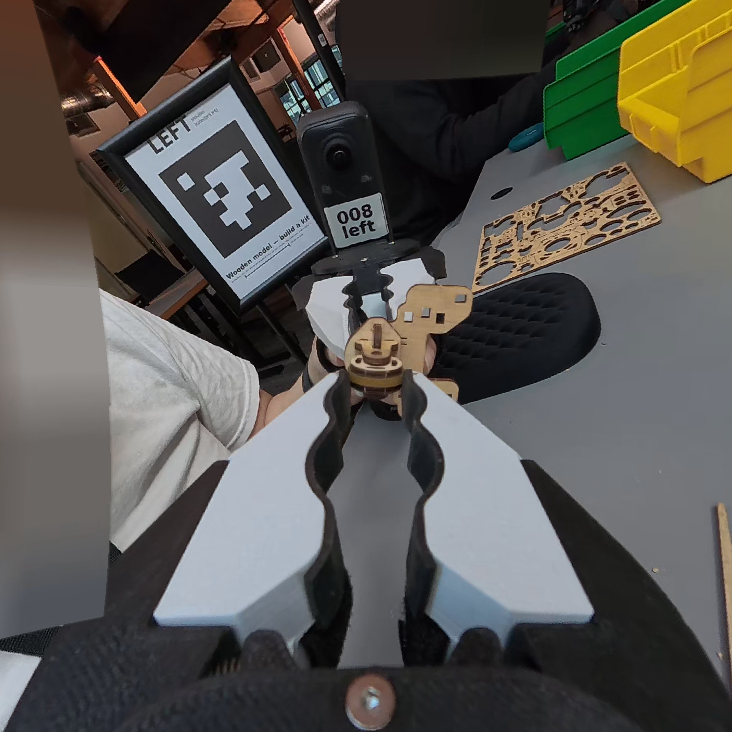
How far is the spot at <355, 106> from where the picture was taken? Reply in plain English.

Estimated at 0.260 meters.

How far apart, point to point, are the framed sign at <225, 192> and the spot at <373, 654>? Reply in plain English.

Somewhere around 0.740 meters.

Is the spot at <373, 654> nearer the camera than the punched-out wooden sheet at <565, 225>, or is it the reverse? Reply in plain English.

The closer one is the spot at <373, 654>.

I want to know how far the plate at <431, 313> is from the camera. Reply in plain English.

The depth is 0.153 meters.

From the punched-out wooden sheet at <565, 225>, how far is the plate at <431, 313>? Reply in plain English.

approx 0.361 meters

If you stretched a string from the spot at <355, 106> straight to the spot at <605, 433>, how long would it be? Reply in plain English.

I get 0.232 meters.

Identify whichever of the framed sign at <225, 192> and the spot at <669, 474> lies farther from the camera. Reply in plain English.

The framed sign at <225, 192> is farther.

